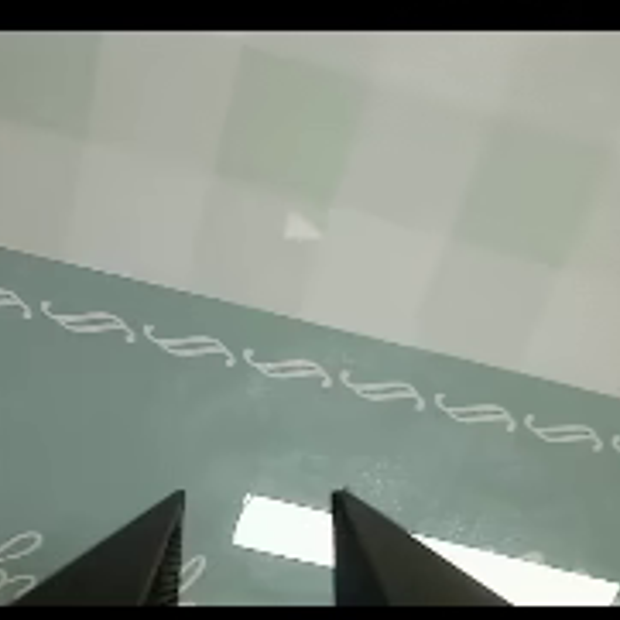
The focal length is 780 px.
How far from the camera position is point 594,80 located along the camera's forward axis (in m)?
0.26

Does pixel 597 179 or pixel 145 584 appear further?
pixel 597 179

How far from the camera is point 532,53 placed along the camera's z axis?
0.850ft

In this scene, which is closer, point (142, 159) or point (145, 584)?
point (145, 584)

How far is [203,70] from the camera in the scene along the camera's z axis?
250 mm

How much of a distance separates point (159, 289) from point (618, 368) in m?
0.17

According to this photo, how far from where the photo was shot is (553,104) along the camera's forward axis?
0.26m

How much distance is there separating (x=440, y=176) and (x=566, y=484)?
0.13 metres

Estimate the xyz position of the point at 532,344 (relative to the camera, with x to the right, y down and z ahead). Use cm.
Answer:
(8.0, 1.3, 29.0)

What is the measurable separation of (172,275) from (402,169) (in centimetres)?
8.5

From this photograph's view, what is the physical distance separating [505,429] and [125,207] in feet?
0.53

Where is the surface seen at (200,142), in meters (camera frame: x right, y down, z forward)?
(-0.036, -0.054, 0.257)

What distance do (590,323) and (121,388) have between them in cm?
17.0

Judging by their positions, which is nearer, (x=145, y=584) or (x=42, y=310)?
(x=145, y=584)

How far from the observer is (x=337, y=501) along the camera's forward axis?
18.6 centimetres

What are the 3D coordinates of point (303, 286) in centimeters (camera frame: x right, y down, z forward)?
(-0.2, -0.8, 27.4)

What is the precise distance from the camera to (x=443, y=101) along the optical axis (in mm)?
261

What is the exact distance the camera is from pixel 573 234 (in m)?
0.28

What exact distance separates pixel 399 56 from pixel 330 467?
0.15 m

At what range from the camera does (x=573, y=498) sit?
31.6cm

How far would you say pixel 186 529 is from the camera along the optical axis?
12.09 inches
